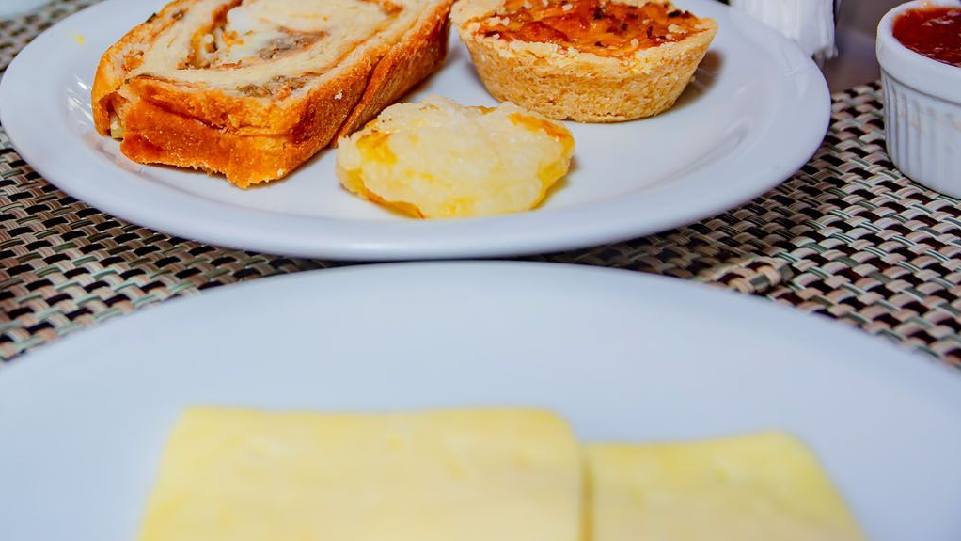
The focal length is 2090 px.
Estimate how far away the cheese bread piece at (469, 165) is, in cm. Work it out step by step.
Edges: (337, 157), (573, 157)
True size ≈ 5.0 cm
Apparent size = 573 - 337 = 236 px
Distance = focal length · true size / apparent size = 2090 · 5.0 / 236 = 44.3 cm
